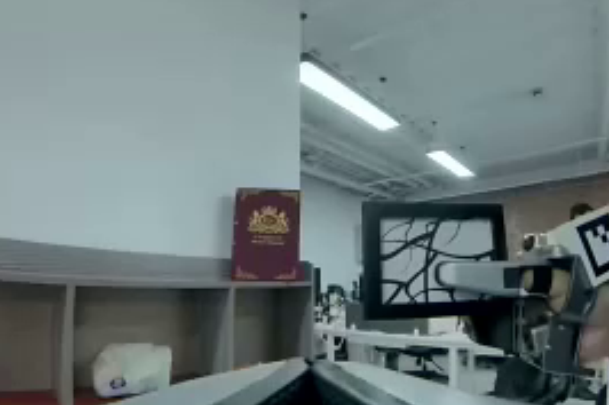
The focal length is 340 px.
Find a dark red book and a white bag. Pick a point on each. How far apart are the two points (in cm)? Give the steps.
Dark red book: at (266, 216), depth ~ 83.4 cm
White bag: at (129, 369), depth ~ 52.4 cm
Offset in the image plane ~ 32.8 cm
Depth offset = 83.4 - 52.4 = 31.0 cm
Straight-line distance = sqrt(offset in the image plane**2 + depth offset**2) = sqrt(32.8**2 + 31.0**2) = 45.1 cm
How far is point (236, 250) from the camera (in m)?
0.810
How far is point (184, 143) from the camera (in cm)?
80.3
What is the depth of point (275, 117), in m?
1.065
